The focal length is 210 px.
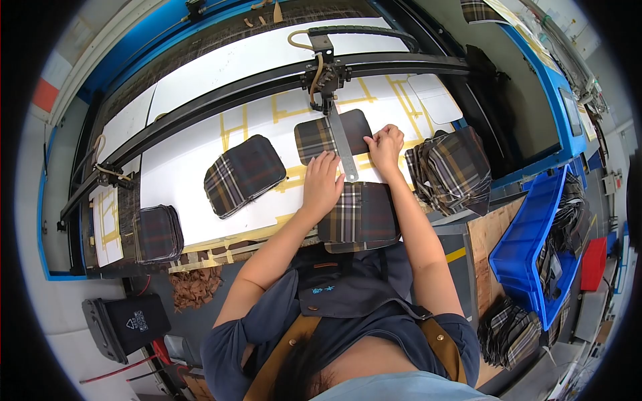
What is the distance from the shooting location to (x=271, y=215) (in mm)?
484

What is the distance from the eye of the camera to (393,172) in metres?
0.45

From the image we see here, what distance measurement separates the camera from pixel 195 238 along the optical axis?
1.522 feet

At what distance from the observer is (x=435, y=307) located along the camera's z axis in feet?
0.94

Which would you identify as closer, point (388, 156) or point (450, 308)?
point (450, 308)

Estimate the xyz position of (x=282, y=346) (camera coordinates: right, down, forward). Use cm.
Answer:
(-5.8, 17.5, 19.4)

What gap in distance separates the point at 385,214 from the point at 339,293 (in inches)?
9.39

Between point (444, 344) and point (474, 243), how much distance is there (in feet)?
1.39

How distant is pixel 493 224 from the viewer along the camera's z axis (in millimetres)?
516

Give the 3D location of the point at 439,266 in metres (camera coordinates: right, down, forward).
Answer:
(0.219, 0.137, 0.361)

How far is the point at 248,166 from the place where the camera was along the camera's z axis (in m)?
0.46

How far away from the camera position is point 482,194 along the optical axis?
42.1cm

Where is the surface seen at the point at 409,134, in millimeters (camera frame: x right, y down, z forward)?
(218, -181, 525)

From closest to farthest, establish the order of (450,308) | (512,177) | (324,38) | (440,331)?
(440,331)
(450,308)
(324,38)
(512,177)

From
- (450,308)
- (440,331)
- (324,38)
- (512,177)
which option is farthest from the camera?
(512,177)

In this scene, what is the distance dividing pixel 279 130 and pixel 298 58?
0.30 metres

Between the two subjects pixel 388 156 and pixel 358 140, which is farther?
pixel 358 140

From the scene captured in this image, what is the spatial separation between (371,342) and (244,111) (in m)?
0.63

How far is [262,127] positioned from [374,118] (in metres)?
0.31

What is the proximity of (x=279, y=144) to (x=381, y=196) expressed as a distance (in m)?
0.29

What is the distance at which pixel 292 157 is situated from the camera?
51.0cm

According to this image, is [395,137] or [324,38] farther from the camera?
[395,137]

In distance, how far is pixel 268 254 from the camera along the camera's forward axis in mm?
402
